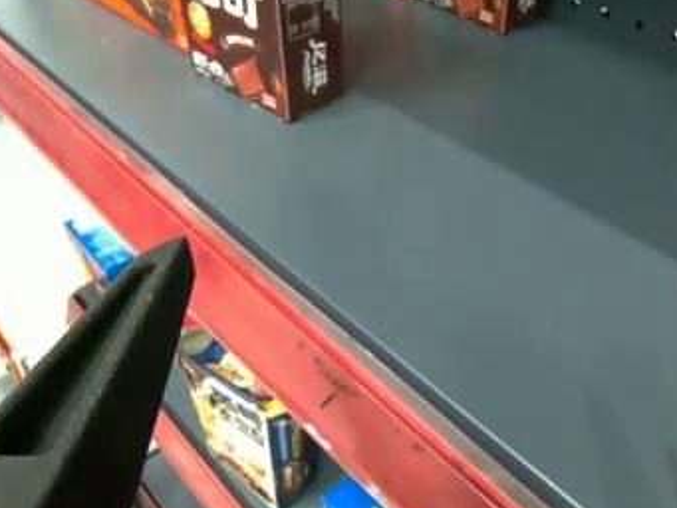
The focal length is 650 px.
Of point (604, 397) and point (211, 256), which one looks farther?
point (211, 256)

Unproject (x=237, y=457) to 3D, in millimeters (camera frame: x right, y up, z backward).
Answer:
(-97, -200, -641)

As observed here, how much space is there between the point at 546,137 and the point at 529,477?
219mm

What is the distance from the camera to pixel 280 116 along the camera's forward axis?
390 millimetres

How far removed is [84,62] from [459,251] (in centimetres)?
31.4

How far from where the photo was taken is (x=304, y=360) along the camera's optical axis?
29.1 centimetres

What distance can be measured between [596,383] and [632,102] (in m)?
0.227

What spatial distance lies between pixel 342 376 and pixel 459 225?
3.92 inches

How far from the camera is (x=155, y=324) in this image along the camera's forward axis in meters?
0.107

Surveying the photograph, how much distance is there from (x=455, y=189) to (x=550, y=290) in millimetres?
85

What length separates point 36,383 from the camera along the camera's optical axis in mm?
88

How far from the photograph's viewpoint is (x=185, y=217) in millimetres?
341

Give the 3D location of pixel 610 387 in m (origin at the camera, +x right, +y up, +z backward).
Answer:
(0.107, -0.053, -0.243)

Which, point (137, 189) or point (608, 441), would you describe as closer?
point (608, 441)

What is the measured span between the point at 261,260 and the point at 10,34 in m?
0.325

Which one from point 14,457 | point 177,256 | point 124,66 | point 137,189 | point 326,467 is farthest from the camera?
point 326,467

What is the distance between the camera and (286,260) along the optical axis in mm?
311

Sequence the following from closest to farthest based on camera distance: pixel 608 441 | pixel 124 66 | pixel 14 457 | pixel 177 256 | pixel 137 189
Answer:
pixel 14 457 < pixel 177 256 < pixel 608 441 < pixel 137 189 < pixel 124 66

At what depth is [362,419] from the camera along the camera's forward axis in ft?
0.886

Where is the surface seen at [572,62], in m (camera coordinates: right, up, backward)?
(0.163, 0.133, -0.442)

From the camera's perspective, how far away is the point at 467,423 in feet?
0.792

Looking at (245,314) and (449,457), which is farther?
(245,314)

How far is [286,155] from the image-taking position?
37.5 centimetres
